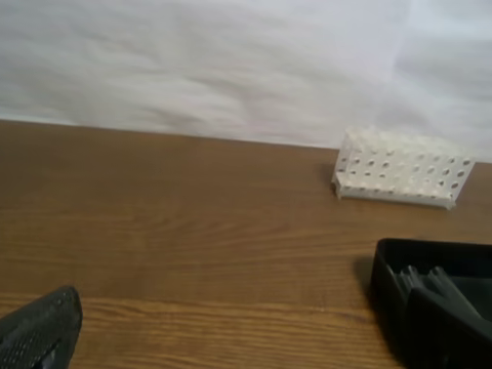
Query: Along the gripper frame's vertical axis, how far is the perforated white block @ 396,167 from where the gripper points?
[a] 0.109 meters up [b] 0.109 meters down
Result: [b]
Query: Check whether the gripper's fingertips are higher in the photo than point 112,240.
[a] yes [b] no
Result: [b]
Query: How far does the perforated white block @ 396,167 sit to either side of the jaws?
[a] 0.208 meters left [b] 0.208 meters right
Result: [b]
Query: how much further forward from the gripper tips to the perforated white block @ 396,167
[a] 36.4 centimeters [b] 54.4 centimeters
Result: [a]
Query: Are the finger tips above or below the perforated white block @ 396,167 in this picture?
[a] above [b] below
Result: [b]
